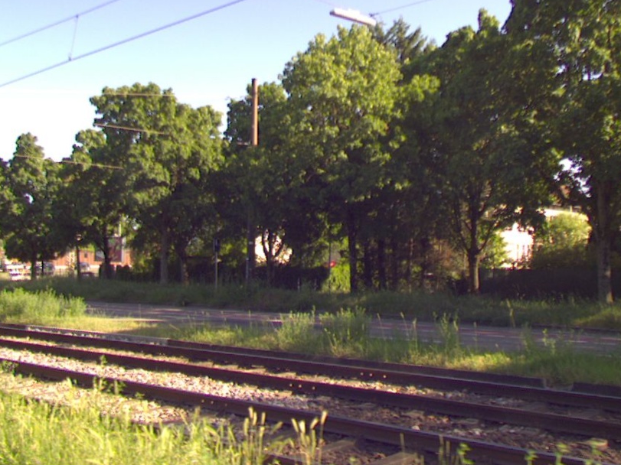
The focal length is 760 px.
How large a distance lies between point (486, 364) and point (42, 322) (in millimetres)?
12607

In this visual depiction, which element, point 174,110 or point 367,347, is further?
point 174,110

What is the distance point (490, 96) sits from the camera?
2530 centimetres

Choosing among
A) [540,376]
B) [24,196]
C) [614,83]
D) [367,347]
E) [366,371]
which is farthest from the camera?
[24,196]

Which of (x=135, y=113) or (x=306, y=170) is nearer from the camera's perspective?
(x=306, y=170)

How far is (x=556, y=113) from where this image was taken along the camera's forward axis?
24260 mm

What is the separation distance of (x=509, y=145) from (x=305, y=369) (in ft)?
48.5

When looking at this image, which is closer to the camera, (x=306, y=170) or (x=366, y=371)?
(x=366, y=371)

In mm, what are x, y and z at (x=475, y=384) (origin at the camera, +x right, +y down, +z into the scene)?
(2087, 1876, 9740)

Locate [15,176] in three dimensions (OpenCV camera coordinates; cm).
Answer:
(-2397, -446, 6120)

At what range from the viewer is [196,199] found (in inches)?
1676

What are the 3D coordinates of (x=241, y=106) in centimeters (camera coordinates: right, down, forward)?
(-469, -828, 5172)

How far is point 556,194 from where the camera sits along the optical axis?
28836 mm

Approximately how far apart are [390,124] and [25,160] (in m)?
34.6

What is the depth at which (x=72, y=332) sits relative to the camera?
18.2 meters

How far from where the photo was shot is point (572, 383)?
396 inches

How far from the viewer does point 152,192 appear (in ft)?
155

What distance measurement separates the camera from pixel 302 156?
31970 mm

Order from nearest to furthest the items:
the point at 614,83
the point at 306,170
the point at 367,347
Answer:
the point at 367,347 < the point at 614,83 < the point at 306,170

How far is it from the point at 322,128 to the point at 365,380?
78.3 ft

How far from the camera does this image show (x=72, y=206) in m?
51.4

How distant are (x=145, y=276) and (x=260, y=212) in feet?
114

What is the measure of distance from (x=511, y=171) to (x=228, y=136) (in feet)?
88.7
